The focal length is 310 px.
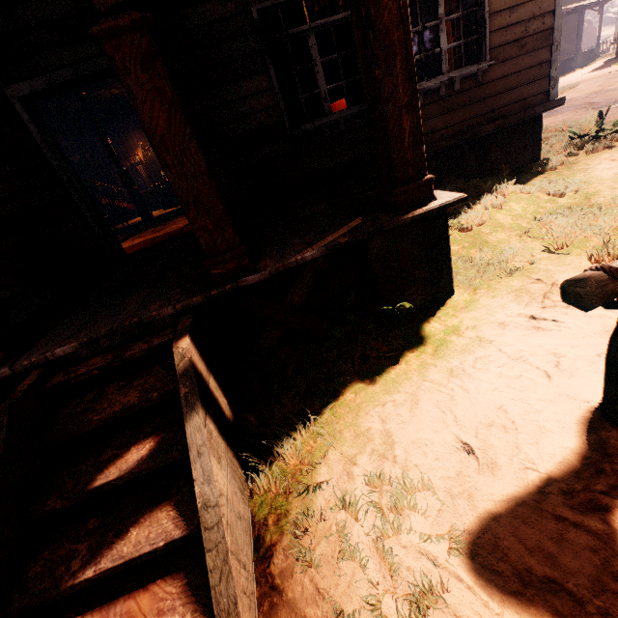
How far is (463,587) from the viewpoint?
4.23ft

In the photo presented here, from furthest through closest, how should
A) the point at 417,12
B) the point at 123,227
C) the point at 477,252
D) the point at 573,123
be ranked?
the point at 123,227 > the point at 573,123 > the point at 417,12 > the point at 477,252

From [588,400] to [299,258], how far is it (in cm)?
203

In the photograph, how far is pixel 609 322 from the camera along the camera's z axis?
7.25 feet

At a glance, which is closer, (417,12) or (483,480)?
(483,480)

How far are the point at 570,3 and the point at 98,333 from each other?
125 ft

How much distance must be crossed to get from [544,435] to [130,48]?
10.6ft

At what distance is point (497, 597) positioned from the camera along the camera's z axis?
1.24m

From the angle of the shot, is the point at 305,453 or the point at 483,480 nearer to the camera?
the point at 483,480

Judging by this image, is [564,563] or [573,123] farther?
[573,123]

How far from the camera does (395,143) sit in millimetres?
2414

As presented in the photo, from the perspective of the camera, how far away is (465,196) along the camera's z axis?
2.55m

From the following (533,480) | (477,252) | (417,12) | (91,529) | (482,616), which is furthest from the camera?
(417,12)

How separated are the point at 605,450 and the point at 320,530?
4.93 feet

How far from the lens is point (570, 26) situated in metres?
24.1

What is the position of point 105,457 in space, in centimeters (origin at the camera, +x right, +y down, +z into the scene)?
(-126, 92, 192)

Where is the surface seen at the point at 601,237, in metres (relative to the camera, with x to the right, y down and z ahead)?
(2.97, -0.73, 3.14)

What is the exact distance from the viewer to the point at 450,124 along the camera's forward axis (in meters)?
5.17

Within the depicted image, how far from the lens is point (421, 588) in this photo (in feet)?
4.28

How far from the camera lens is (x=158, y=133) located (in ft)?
6.68

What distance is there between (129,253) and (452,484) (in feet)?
18.6

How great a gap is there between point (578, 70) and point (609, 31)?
5343cm

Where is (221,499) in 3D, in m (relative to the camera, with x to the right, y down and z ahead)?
(-0.43, 0.95, 1.53)
